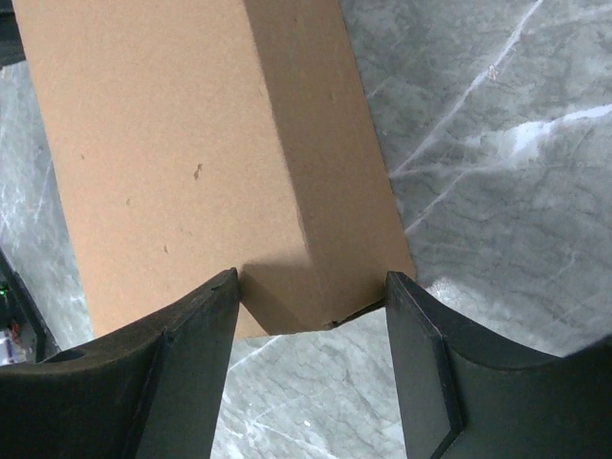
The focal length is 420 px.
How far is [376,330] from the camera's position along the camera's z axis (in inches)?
7.47

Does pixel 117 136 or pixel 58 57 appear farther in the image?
pixel 58 57

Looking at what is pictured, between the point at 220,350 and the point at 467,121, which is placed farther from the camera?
the point at 467,121

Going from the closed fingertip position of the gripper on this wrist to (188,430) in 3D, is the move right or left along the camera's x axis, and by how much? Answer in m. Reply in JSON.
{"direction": "left", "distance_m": 0.029}

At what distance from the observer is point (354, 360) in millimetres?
201

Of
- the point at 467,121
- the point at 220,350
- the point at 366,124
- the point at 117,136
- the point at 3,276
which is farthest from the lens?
the point at 3,276

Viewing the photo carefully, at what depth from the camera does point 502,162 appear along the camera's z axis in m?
0.143

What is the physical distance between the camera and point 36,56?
23.6 centimetres

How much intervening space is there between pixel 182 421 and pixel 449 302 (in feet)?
0.367

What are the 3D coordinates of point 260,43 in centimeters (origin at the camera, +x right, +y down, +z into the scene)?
(-1.5, -6.0, 13.5)

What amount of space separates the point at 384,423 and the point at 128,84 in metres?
0.192

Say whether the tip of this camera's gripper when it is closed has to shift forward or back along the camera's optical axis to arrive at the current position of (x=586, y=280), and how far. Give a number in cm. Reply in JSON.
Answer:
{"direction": "back", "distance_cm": 1.9}

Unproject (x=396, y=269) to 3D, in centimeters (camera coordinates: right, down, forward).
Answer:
(3.5, 1.5, 16.0)

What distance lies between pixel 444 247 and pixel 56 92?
21.4cm

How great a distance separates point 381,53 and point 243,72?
0.209 ft

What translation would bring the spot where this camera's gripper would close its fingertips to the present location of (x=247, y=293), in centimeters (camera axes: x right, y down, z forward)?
(-2.4, 0.5, 0.0)

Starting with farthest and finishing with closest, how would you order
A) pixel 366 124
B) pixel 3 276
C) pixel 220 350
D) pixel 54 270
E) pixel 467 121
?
pixel 3 276
pixel 54 270
pixel 366 124
pixel 467 121
pixel 220 350

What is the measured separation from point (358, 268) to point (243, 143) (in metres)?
0.057

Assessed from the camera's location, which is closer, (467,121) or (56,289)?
(467,121)

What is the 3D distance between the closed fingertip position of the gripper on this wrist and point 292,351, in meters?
0.096

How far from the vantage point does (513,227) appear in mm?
143

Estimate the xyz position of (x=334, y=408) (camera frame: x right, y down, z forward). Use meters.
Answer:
(0.015, 0.093, 0.215)

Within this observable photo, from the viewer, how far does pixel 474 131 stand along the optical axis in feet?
0.485

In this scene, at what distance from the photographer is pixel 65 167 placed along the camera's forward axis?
0.234 meters

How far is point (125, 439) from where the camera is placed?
0.068 metres

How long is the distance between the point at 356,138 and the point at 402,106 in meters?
0.025

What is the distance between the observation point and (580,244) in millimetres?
130
